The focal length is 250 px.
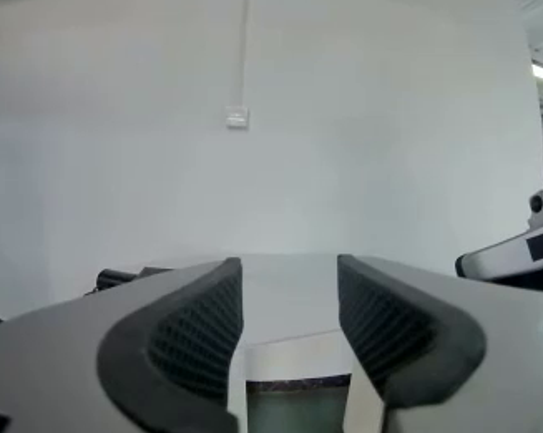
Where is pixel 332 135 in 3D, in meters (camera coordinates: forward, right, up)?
(1.012, 0.265, 0.341)

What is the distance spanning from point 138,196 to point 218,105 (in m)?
0.526

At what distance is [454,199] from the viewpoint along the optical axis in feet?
3.604

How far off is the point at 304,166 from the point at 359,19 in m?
0.790

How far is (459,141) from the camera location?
1.048 m

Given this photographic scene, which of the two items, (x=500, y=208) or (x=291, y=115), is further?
(x=500, y=208)

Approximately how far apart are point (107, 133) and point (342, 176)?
42.12 inches

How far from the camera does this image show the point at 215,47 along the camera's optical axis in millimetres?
917

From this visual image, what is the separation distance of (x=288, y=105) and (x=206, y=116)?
13.91 inches

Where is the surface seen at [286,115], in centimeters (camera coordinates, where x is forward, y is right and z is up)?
(98.8, 6.1, 42.2)

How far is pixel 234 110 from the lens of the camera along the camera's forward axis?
97.2cm

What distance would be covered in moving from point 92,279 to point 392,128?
1.575 metres

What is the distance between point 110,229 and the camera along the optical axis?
106.0 centimetres

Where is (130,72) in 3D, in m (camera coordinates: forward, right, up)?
(0.926, -0.662, 0.612)

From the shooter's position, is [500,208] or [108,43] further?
[500,208]

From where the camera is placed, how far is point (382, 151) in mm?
1035

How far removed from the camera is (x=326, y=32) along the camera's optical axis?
917 millimetres

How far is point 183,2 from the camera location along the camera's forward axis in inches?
33.95

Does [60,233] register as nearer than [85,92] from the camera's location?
No

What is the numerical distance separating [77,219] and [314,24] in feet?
4.767

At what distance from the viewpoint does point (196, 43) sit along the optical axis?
2.988 feet
